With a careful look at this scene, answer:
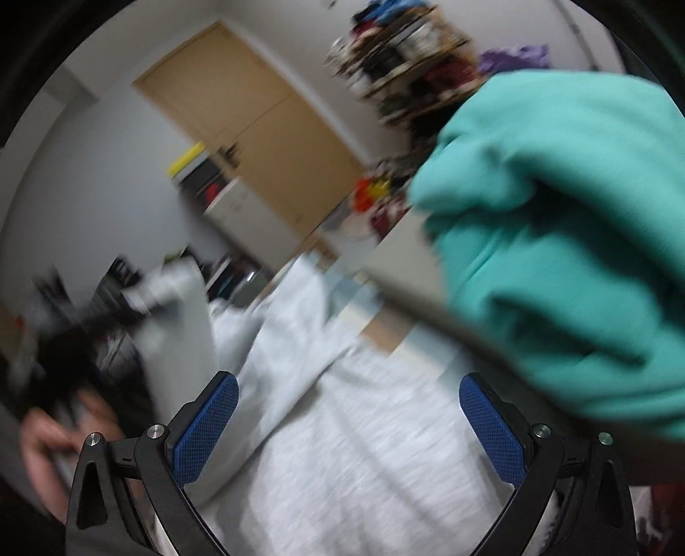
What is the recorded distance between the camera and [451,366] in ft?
0.714

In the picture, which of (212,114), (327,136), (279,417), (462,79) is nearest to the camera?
(279,417)

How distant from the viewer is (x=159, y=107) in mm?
1250

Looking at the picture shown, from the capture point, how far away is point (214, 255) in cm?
183.1

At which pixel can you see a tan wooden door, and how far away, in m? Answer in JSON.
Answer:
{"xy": [256, 141], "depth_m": 1.738}

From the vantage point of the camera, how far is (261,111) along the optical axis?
1667mm

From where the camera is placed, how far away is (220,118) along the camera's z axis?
5.036 ft

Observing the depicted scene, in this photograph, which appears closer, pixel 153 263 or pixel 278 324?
pixel 278 324

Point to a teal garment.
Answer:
(564, 256)

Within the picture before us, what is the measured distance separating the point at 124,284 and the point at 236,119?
1.459 metres

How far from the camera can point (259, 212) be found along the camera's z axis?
1.456m

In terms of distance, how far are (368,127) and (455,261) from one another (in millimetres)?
2059

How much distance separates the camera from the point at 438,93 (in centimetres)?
87.8

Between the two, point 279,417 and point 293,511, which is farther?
point 279,417

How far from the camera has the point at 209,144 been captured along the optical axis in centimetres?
157.1

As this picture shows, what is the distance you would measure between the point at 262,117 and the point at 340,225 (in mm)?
1122

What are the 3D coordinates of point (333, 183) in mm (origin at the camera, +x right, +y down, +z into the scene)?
(-139, -956, 2134)

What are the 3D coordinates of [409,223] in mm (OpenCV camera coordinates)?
(72, -88, 311)

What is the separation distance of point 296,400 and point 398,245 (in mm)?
216
